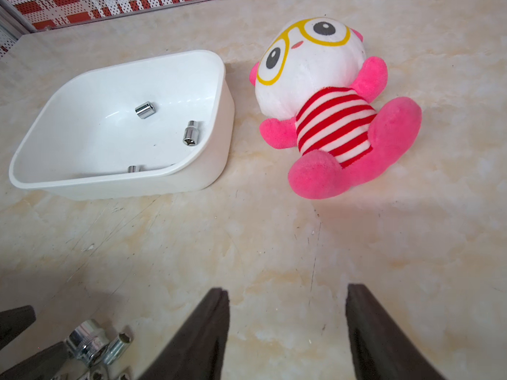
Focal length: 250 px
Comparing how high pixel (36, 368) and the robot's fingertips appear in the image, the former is lower.
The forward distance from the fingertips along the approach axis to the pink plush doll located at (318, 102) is 15.7 centimeters.
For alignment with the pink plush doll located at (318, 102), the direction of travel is right.
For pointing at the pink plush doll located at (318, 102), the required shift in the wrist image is up.
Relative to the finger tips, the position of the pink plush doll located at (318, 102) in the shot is higher.
